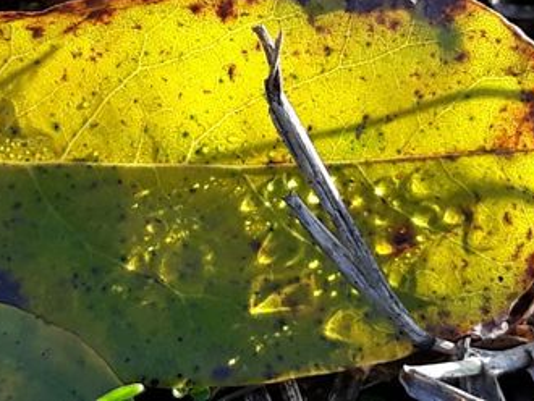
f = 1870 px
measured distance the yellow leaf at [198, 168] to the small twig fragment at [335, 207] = 0.013 meters.
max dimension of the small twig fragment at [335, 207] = 0.030 meters.
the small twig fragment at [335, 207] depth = 0.155 meters.
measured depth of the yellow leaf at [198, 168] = 0.159 meters.
